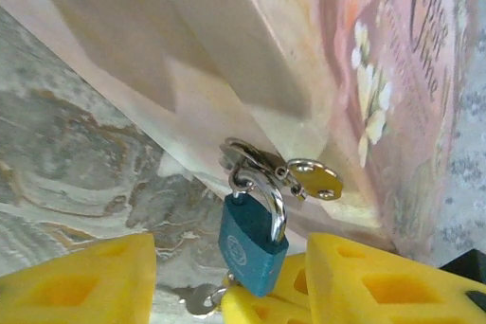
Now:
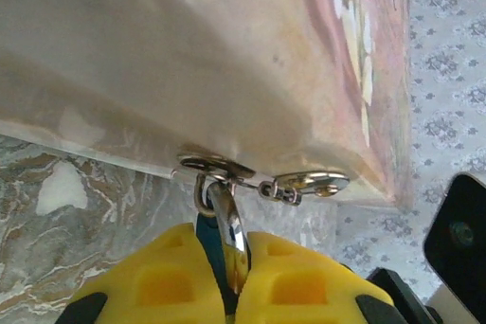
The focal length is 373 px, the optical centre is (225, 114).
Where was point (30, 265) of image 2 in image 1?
[148, 213]
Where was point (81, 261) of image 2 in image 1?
[182, 223]
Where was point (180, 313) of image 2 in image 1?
on the gripper
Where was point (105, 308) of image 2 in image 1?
on the gripper
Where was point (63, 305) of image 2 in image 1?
[166, 254]
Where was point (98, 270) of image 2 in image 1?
[194, 235]
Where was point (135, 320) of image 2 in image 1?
on the gripper
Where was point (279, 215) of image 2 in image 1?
hidden
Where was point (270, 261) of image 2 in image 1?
moved
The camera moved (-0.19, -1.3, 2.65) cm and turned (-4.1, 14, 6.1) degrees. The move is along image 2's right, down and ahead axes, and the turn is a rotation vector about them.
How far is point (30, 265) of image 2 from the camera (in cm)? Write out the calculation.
In image 1: (148, 213)
Lens distortion: small
Without the rotation = (148, 213) rotated by (4.1, -14, -6.1) degrees = (59, 205)
Disparity in y = 205 − 265 = -60 px
Pixels from centre = 205 − 114 = 91 px
Depth = (focal length × move down − pixels from centre × move ahead) / disparity = (373 × (-1.3) − 91 × 2.65) / (-60) = (-484.9 − 241.15) / (-60) = -726.05 / (-60) = 12.1 cm
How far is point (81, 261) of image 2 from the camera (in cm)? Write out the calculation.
In image 1: (182, 223)
Lens distortion: small
Without the rotation = (182, 223) rotated by (4.1, -14, -6.1) degrees = (98, 209)
Disparity in y = 209 − 261 = -52 px
Pixels from centre = 209 − 114 = 95 px
Depth = (focal length × move down − pixels from centre × move ahead) / disparity = (373 × (-1.3) − 95 × 2.65) / (-52) = (-484.9 − 251.75) / (-52) = -736.65 / (-52) = 14.2 cm
